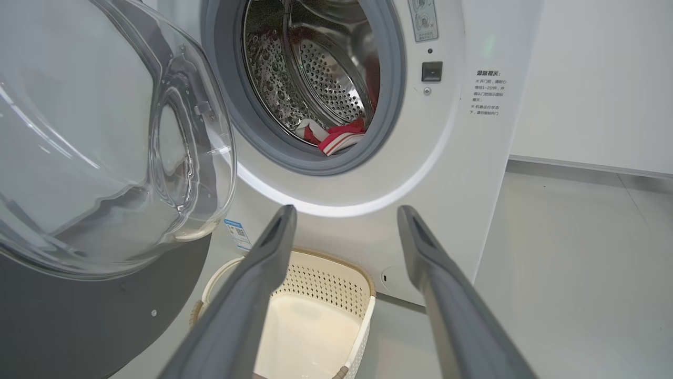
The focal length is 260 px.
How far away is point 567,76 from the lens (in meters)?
0.683

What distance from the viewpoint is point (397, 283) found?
1.718 ft

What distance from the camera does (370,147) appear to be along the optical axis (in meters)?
0.380

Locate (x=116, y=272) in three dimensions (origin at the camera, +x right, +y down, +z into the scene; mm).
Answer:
(-211, 64, 242)

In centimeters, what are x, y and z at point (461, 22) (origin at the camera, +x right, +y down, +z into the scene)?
(12.6, -18.2, 25.2)

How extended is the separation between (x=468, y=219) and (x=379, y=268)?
8.11 inches

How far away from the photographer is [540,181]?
0.874 m

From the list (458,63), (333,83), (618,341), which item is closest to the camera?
(458,63)

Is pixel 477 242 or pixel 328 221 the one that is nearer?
pixel 477 242

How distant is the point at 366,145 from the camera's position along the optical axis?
14.98 inches

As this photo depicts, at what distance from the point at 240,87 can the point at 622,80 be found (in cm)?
94.8

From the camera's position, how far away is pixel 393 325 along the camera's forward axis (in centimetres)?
53.5

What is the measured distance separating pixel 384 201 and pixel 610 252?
0.650 metres

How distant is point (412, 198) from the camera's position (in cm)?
38.3

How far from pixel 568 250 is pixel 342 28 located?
0.802m

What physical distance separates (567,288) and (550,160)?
1.556ft

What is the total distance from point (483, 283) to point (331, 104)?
63.7 cm

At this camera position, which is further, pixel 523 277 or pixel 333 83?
pixel 333 83

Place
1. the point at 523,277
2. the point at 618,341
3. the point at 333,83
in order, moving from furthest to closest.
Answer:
the point at 333,83 → the point at 523,277 → the point at 618,341

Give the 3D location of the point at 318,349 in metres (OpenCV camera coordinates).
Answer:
(-0.033, 0.285, 0.509)

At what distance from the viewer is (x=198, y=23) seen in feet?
1.256

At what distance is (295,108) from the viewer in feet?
2.411
